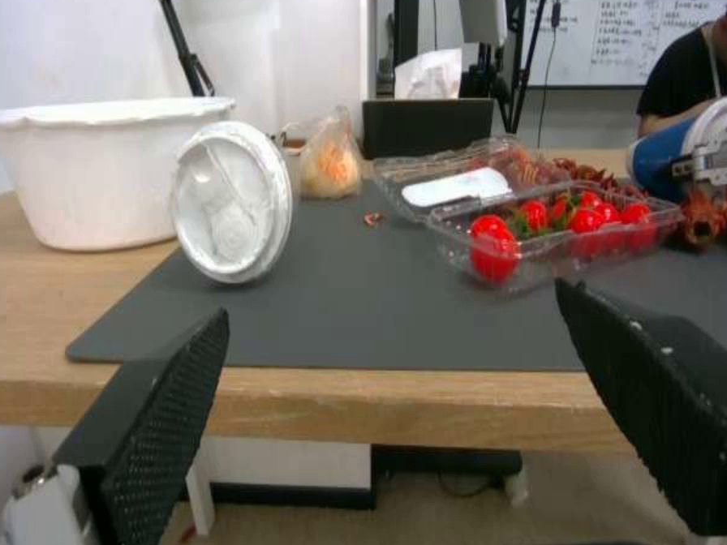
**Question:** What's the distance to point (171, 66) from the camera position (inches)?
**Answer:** 31.7 in

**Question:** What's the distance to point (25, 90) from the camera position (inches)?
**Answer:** 32.8 in

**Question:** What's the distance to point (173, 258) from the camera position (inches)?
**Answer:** 13.8 in

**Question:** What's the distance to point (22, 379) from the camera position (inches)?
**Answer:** 8.6 in

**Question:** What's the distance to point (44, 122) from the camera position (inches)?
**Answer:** 12.2 in

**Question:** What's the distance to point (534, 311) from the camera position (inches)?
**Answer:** 10.3 in

